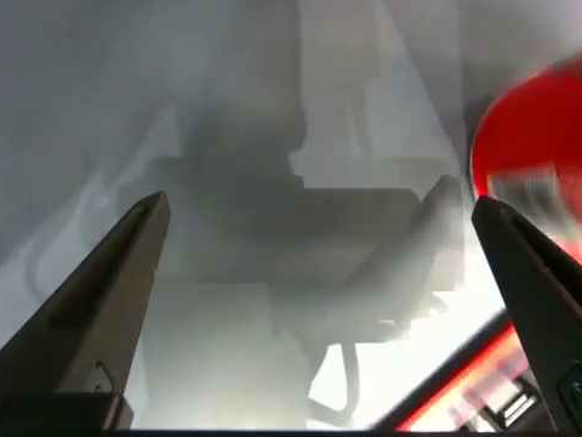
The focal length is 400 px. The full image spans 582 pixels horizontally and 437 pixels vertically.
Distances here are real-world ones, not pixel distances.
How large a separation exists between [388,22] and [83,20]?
109 mm

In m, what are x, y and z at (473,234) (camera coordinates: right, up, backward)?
(0.068, -0.006, -0.146)

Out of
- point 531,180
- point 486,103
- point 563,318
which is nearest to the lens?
point 563,318

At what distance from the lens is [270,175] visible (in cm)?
14.6

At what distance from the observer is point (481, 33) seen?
0.456 feet

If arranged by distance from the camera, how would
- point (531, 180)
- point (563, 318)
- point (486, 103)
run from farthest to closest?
1. point (486, 103)
2. point (531, 180)
3. point (563, 318)

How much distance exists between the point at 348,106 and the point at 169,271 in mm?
90

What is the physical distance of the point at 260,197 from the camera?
146 millimetres

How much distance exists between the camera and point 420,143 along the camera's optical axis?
14.4cm

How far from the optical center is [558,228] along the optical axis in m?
0.109

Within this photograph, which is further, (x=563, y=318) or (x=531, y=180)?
(x=531, y=180)

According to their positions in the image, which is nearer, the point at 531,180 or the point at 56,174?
the point at 531,180

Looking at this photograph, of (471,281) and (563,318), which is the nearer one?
(563,318)

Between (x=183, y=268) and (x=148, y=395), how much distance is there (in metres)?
0.050

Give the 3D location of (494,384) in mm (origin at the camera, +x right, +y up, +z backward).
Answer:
(77, -63, -148)

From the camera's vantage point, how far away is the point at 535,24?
139mm

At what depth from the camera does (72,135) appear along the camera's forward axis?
0.480ft

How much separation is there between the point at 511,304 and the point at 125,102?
14.3cm

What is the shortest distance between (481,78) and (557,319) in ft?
0.296

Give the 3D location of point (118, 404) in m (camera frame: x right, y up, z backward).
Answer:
(-0.028, -0.030, -0.064)

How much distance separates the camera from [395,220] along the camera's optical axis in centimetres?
14.6

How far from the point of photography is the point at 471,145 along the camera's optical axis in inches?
5.65
